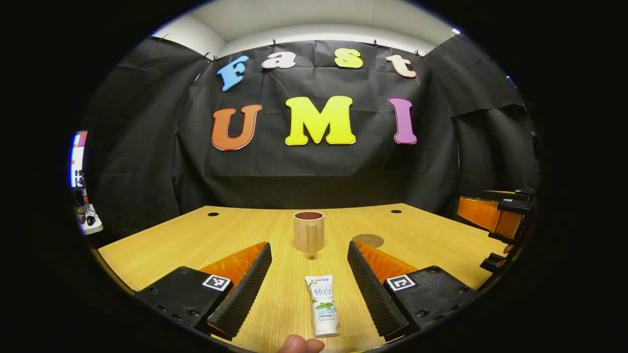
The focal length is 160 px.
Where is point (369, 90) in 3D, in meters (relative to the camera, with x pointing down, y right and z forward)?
(-0.595, 0.337, 0.788)

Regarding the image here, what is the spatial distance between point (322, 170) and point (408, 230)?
0.51 m

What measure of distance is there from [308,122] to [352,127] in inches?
9.61

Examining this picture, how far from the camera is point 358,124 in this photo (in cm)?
81.1

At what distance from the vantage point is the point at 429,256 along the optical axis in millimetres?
262

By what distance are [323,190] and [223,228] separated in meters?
0.51

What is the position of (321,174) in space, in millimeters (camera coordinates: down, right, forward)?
(-14, 37, 795)

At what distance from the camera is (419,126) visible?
697mm

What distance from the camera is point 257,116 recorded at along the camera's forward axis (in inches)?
31.55

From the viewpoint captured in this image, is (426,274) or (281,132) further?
(281,132)

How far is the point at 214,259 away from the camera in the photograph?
0.900 feet

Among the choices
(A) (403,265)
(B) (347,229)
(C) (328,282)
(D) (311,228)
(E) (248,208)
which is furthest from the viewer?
(E) (248,208)

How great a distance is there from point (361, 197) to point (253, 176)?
0.58 meters

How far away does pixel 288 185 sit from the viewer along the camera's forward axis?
79.1 centimetres

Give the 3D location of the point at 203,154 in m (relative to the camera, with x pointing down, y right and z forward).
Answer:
(-0.154, -0.652, 0.770)

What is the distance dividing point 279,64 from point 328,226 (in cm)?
112.0

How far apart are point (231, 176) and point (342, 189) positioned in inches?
23.78

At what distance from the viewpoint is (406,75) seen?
664 millimetres

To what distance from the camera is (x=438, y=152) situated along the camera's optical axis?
2.135 feet

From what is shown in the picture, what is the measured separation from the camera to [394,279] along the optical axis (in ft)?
0.21

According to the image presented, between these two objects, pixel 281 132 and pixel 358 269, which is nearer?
pixel 358 269

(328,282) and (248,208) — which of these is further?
(248,208)

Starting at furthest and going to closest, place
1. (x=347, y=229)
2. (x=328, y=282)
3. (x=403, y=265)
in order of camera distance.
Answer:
1. (x=347, y=229)
2. (x=328, y=282)
3. (x=403, y=265)
